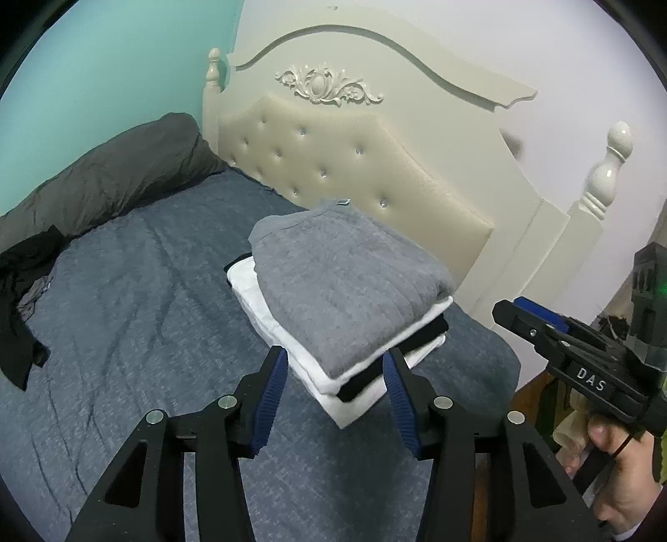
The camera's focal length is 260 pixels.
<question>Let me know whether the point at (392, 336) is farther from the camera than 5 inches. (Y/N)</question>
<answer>Y</answer>
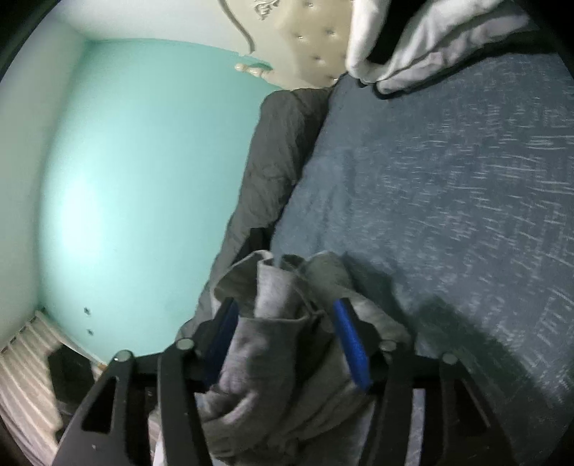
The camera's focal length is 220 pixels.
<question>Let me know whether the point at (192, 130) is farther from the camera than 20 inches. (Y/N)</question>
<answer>Y</answer>
